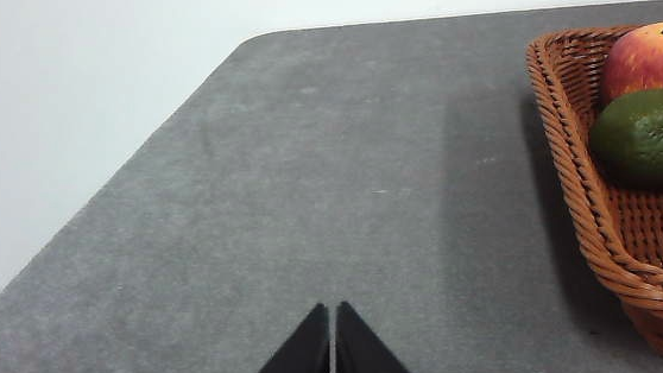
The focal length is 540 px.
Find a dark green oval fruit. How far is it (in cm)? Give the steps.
Location: (648, 136)
Edges: (646, 90), (646, 188)
Size in the image = 188 − 90 = 98 px
True size ≈ 5.6 cm
Distance from the camera = focal length × true size / size in the image = 540 × 5.6 / 98 = 30.9 cm
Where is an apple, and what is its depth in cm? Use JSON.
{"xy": [661, 55], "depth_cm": 33.4}
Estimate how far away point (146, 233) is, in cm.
37.5
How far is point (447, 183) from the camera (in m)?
0.377
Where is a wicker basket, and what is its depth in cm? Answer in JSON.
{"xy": [639, 236], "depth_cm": 29.2}
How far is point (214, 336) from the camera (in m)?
0.285
